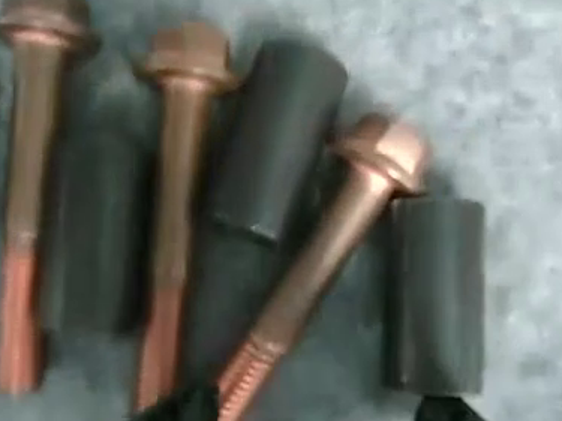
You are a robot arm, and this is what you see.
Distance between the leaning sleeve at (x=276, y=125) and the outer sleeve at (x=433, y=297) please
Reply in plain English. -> Roughly 4.0 cm in a straight line.
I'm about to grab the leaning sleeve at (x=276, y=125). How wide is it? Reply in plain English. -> 1.6 cm, roughly.
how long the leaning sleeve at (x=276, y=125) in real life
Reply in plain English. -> Best guess, 3.5 cm.
